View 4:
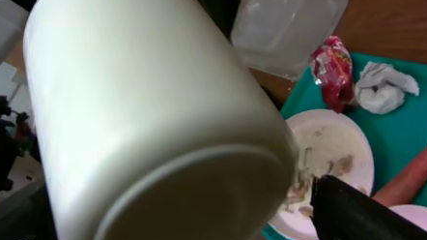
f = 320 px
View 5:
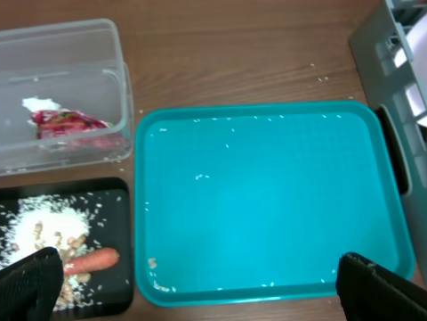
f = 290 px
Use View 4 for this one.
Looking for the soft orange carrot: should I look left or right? right
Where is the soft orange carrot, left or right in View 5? left
